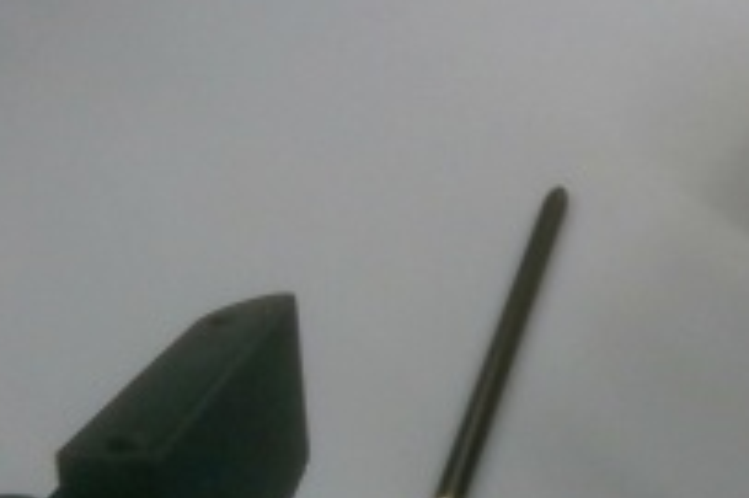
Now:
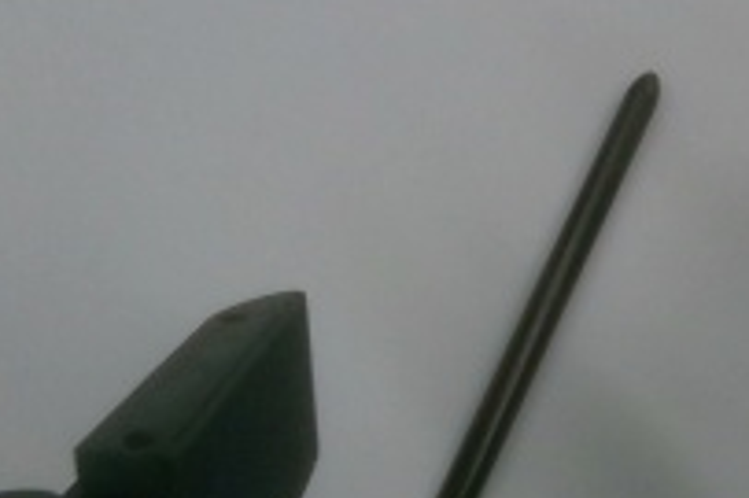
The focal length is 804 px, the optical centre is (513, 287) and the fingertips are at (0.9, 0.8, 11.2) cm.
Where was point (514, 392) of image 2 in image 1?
[486, 404]
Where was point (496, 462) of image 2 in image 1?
[478, 463]
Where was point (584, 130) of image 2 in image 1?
[517, 229]
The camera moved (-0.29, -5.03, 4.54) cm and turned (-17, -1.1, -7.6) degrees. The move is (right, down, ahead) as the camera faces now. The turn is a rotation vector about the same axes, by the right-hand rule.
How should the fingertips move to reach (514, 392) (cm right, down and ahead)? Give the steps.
In image 1: (486, 404)
Lens distortion: small
With the camera's turn undone = (486, 404) rotated by (17, 1.1, 7.6) degrees = (502, 161)
Disparity in y = 161 - 392 = -231 px
Pixels from centre = 161 - 287 = -126 px
Depth = (focal length * move down - pixels from centre * move ahead) / disparity = (804 * (-5.03) - (-126) * 4.54) / (-231) = (-4044.12 - (-572.04)) / (-231) = -3472.08 / (-231) = 15.0 cm
Right of the camera = (x - centre x) * depth / focal length = (514 - 513) * 15.0 / 804 = 0.0 cm
Down from the camera = (y - centre y) * depth / focal length = (392 - 287) * 15.0 / 804 = 2.0 cm
From the fingertips = (right, down, depth) - fingertips = (0.0, 2.0, 15.0) - (0.9, 0.8, 11.2) = (-0.9, 1.2, 3.8) cm
Between the fingers? no
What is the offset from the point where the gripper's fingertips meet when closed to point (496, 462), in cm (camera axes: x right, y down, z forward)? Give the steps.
In image 1: (478, 463)
Lens distortion: small
With the camera's turn undone = (478, 463) rotated by (17, 1.1, 7.6) degrees = (487, 217)
Disparity in y = 217 - 462 = -245 px
Pixels from centre = 217 - 287 = -70 px
Depth = (focal length * move down - pixels from centre * move ahead) / disparity = (804 * (-5.03) - (-70) * 4.54) / (-245) = (-4044.12 - (-317.8)) / (-245) = -3726.32 / (-245) = 15.2 cm
Right of the camera = (x - centre x) * depth / focal length = (496 - 513) * 15.2 / 804 = -0.3 cm
Down from the camera = (y - centre y) * depth / focal length = (462 - 287) * 15.2 / 804 = 3.3 cm
From the fingertips = (right, down, depth) - fingertips = (-0.3, 3.3, 15.2) - (0.9, 0.8, 11.2) = (-1.2, 2.5, 4.0) cm
Between the fingers? no
